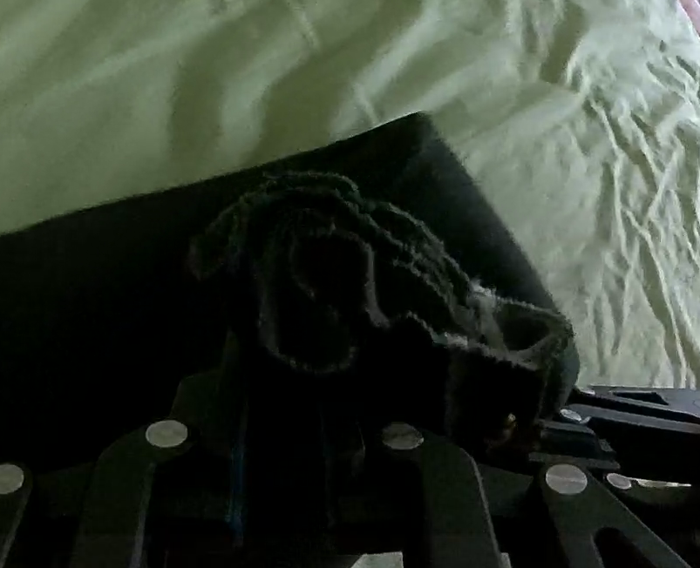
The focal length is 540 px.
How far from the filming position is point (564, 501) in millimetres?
72

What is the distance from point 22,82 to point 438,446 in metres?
0.177

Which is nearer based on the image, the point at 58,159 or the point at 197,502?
the point at 197,502

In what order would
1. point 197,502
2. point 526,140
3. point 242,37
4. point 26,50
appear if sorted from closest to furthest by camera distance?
point 197,502
point 26,50
point 242,37
point 526,140

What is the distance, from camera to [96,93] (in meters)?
0.172

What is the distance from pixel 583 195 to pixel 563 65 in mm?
98

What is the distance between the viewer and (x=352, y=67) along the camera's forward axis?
226mm

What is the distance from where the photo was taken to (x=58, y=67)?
6.41 inches

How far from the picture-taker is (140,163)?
18.1 centimetres

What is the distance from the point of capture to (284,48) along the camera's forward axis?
21.2 centimetres

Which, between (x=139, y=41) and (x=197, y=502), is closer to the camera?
(x=197, y=502)

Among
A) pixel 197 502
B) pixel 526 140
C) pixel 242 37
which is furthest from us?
pixel 526 140

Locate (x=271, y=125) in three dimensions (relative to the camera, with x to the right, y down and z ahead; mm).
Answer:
(-31, -64, 208)

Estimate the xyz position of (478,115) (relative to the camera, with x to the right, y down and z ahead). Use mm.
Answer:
(65, -81, 253)

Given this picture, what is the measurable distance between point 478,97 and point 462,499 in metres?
0.226

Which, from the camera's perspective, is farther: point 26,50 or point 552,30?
point 552,30

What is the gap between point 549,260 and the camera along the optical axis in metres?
0.267

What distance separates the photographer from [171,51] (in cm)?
18.7

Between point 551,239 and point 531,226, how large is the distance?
0.017m

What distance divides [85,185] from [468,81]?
0.615 feet

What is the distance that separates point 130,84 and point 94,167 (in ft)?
0.117

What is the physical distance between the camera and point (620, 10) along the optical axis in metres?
0.414

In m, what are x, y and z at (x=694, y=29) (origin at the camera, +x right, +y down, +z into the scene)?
(0.489, -0.315, 0.567)
